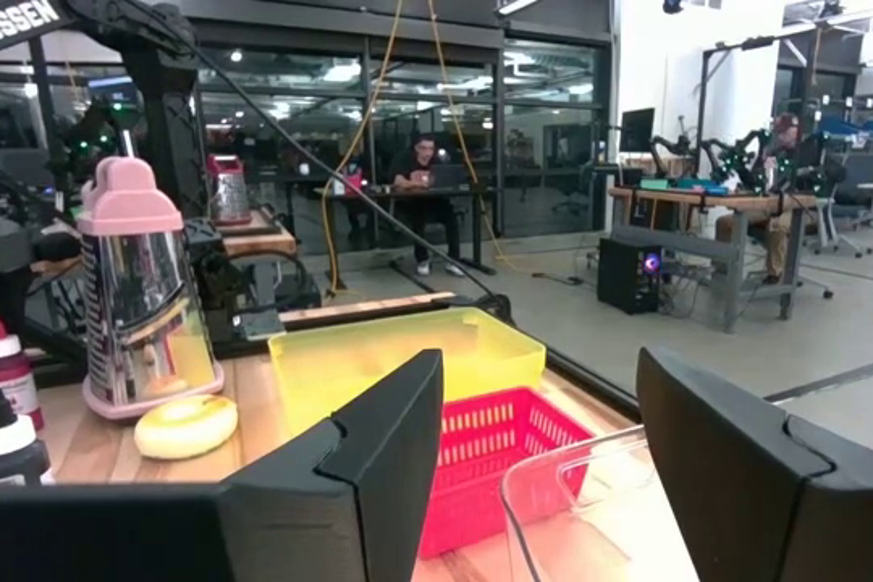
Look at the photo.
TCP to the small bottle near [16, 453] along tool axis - 17 centimeters.
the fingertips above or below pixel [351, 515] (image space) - Above.
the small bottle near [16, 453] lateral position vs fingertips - 32 centimeters left.
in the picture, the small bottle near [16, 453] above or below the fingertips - Below.
